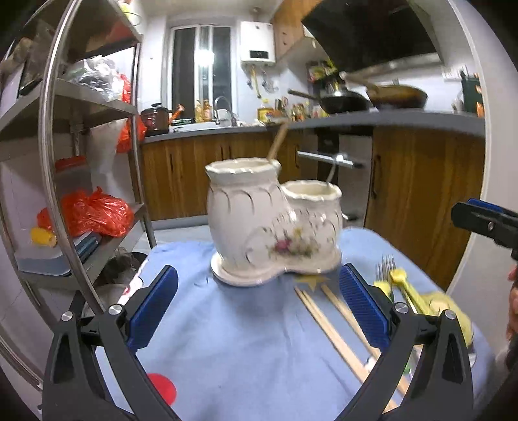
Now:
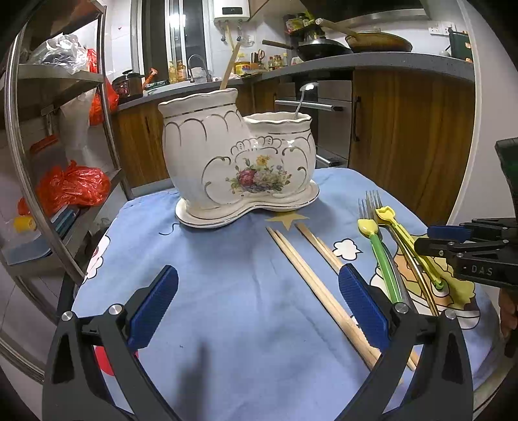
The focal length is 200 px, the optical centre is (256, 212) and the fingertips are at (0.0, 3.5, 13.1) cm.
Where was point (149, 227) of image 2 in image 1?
[184, 276]
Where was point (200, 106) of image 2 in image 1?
[249, 179]
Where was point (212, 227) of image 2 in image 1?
[247, 285]
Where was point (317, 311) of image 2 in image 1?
[336, 360]
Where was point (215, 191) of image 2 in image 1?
[254, 256]
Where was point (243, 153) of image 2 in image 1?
[283, 225]
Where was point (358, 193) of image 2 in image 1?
[375, 256]
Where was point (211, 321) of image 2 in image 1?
[243, 367]
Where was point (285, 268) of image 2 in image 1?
[310, 324]
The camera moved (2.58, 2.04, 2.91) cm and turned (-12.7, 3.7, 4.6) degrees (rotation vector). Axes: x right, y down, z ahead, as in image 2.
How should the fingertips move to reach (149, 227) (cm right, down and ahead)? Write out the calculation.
Match in image 1: (184, 276)
Lens distortion: too large to triangulate
Depth ≈ 22.9 cm
Right of the camera ≈ -13.7 cm
Down from the camera ≈ 1.8 cm
Offset = (right, down, depth) - fingertips = (-13.7, 1.8, 22.9) - (0.0, 3.5, 13.1) = (-13.7, -1.7, 9.8) cm
Between the fingers? no
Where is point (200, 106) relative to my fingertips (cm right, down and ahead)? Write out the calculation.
Match in image 1: (249, 179)
Lens distortion: too large to triangulate
Depth ≈ 15.2 cm
Right of the camera ≈ -4.9 cm
Down from the camera ≈ -9.3 cm
Offset = (right, down, depth) - fingertips = (-4.9, -9.3, 15.2) - (0.0, 3.5, 13.1) = (-4.9, -12.8, 2.1) cm
Between the fingers? no
